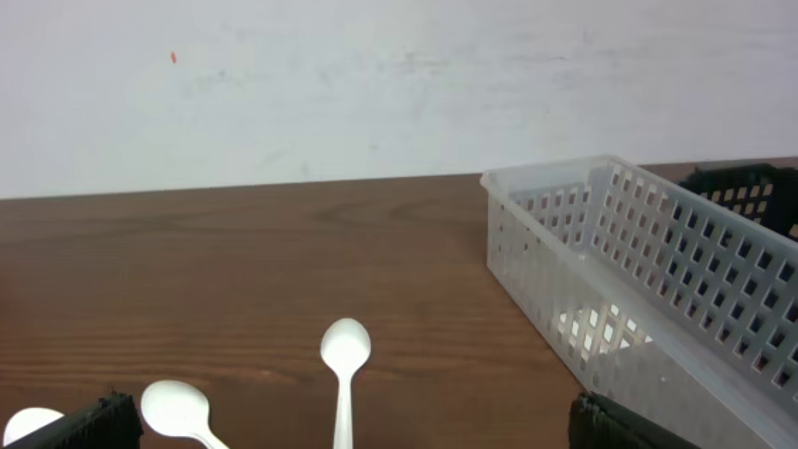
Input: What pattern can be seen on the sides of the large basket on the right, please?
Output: Rows of small rectangular holes
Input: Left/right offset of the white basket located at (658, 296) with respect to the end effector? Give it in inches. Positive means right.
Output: +9
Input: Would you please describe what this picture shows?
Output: Several spoons lie on a brown wooden table beside a large perforated plastic basket, with a black basket-like object behind it, a pale wall in the background and dark gripper tips at the lower edge.
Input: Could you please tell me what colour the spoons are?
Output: The spoons are white.
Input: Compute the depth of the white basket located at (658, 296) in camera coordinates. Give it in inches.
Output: 14
